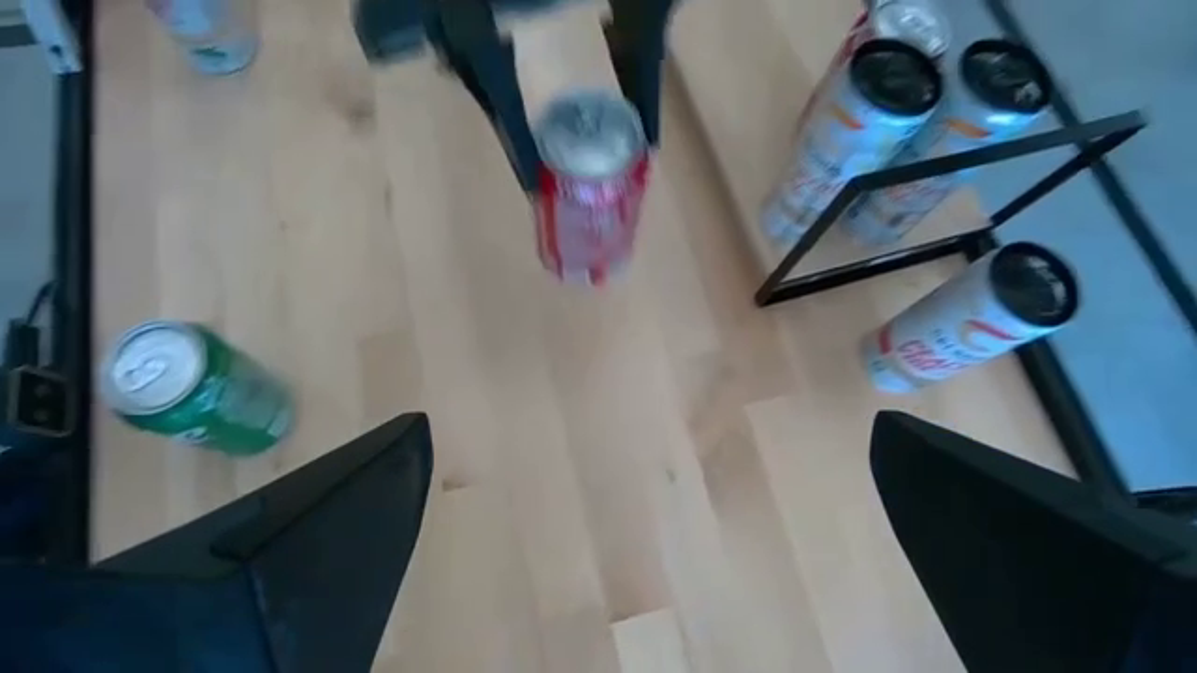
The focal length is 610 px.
A grasp on the canned beverage at (184, 386) requires a jaw opening of about 0.07 m.
Of the can at (1007, 300) and the canned beverage at (184, 386), the one you would call bigger is the can.
The width of the can at (1007, 300) is 0.06 m.
The can at (1007, 300) has a depth from the camera of 0.35 m.
